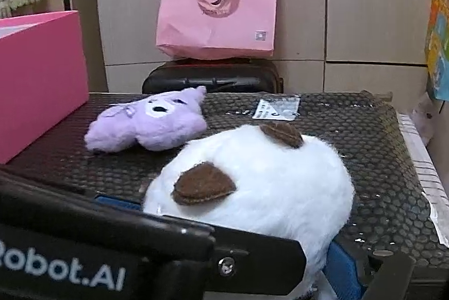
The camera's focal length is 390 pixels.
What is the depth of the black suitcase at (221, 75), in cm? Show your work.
True span ≈ 34.8 cm
Edges: (148, 76), (279, 75)
Apparent span = √((279 − 148)² + (76 − 75)²) = 131 px
Depth = focal length × true span ÷ apparent span = 390 × 34.8 ÷ 131 = 103.6 cm
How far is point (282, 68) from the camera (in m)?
1.148
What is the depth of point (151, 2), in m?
1.075
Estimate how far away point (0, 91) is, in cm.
29.0
